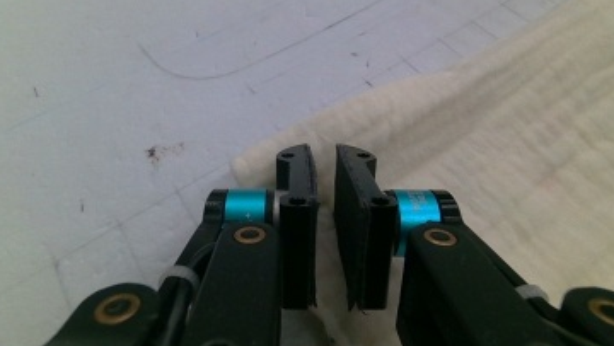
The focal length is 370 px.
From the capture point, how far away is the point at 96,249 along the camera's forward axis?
10.5 cm

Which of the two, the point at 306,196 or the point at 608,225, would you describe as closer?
the point at 306,196

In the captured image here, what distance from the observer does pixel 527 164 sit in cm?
12.5

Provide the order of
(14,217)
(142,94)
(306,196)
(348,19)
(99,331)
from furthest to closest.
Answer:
(348,19), (142,94), (14,217), (306,196), (99,331)

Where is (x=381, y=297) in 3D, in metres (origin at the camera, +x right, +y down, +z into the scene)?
(0.016, 0.027, 0.082)

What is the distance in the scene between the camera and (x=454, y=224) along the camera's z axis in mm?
80

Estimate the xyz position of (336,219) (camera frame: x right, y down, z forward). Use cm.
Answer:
(0.8, 1.2, 9.7)

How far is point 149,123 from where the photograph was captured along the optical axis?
127 mm

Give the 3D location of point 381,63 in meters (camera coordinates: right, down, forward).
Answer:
(0.029, -0.043, 0.145)

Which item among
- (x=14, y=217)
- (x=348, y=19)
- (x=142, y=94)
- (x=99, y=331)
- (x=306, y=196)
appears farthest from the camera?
(x=348, y=19)

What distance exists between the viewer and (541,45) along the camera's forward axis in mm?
153

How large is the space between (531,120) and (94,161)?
0.497ft

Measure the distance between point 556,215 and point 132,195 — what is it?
0.431ft

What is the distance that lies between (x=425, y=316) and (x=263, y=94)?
94 mm

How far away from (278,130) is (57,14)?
117mm

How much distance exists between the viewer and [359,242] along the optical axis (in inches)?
3.13

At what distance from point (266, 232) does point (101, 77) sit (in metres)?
0.109

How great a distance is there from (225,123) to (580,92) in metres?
0.131

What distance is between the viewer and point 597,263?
11.1 centimetres

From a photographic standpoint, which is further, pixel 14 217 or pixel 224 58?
pixel 224 58

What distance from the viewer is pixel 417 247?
70 millimetres

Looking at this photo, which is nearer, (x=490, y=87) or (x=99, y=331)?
(x=99, y=331)

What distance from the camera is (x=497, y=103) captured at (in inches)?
5.41
